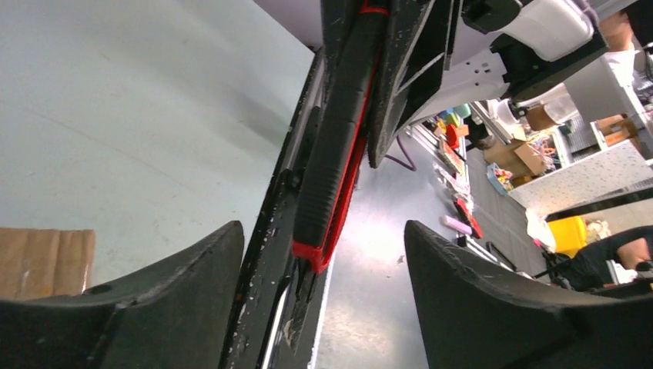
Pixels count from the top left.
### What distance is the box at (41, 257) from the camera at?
21.6 cm.

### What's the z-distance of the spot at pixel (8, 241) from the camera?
21.0 cm.

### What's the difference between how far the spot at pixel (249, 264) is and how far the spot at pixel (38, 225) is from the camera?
13.7 cm.

